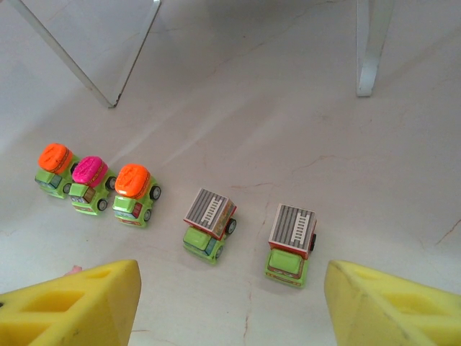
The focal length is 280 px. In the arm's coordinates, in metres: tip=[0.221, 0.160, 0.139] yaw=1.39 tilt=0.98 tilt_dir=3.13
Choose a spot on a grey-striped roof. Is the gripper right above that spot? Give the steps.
Grey-striped roof: at (209, 205)
Going straight down, the gripper lands at: (274, 301)
Gap right in the image ~ -0.041 m
Gap up in the image ~ 0.064 m
Image right, in the arm's axes = (cos(yaw), sin(yaw)) = (cos(1.39), sin(1.39)) = (0.180, 0.984)
Image up, in the arm's axes = (-sin(yaw), cos(yaw)) = (-0.984, 0.180)
Move = gap right * image right + gap up * image up = -0.041 * (0.180, 0.984) + 0.064 * (-0.984, 0.180) = (-0.070, -0.029) m
Target = tip + move = (0.221, 0.160) + (-0.070, -0.029) = (0.151, 0.131) m
Distance to move = sqrt((-0.070)**2 + (-0.029)**2) = 0.076 m
Lined up (within 0.02 m)? 0.076 >= 0.02, so no
